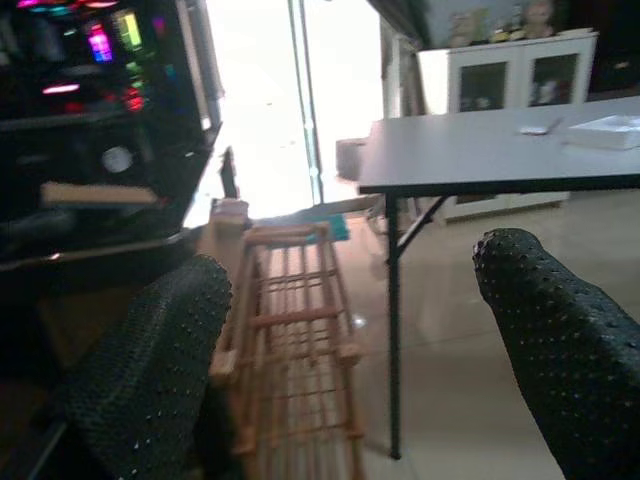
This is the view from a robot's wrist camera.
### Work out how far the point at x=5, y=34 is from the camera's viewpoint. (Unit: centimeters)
93.8 centimeters.

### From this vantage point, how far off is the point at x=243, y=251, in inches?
41.1 inches.

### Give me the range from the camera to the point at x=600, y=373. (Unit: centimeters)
6.1 centimeters.

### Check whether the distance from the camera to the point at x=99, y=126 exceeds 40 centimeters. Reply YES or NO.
YES.

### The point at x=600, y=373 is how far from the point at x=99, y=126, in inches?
38.9 inches.

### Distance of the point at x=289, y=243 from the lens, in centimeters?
105.6 centimeters.

